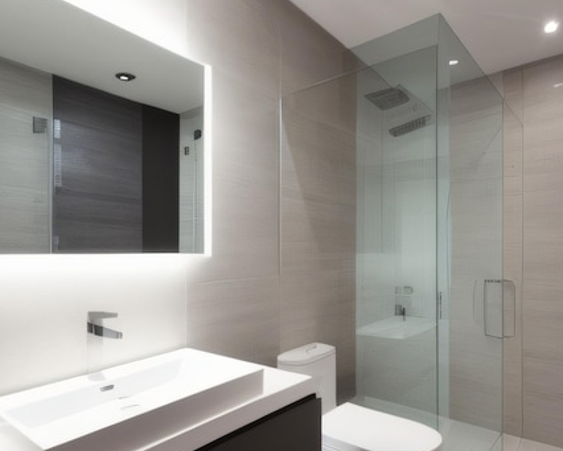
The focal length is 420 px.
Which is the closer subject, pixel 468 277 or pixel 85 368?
pixel 85 368

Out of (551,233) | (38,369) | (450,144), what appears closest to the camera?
(38,369)

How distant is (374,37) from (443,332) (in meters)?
1.79

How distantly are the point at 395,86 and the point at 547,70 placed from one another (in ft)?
5.08

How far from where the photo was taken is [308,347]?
221 cm

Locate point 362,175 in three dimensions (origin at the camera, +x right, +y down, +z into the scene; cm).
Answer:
(42, -25, 225)

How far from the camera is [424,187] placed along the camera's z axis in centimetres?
196

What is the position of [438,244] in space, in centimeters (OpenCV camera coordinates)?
(71, 9, 197)

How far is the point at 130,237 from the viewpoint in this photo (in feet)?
4.76

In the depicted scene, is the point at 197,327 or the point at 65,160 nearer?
the point at 65,160

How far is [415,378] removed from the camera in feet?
6.73

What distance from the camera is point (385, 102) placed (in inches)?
83.2

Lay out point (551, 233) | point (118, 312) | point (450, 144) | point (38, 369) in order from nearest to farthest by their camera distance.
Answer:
point (38, 369) → point (118, 312) → point (450, 144) → point (551, 233)

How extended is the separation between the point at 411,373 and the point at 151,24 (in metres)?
1.93

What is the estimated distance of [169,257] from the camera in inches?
62.7

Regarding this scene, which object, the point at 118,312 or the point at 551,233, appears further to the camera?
the point at 551,233

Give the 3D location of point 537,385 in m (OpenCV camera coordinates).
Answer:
(1.71, 1.09, 2.87)

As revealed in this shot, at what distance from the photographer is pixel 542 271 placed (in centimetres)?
290

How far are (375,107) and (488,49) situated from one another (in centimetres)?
123

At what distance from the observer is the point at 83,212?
1325 mm

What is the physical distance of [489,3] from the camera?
238 centimetres

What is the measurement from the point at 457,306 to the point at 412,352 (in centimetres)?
37

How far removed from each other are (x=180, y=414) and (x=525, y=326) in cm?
275
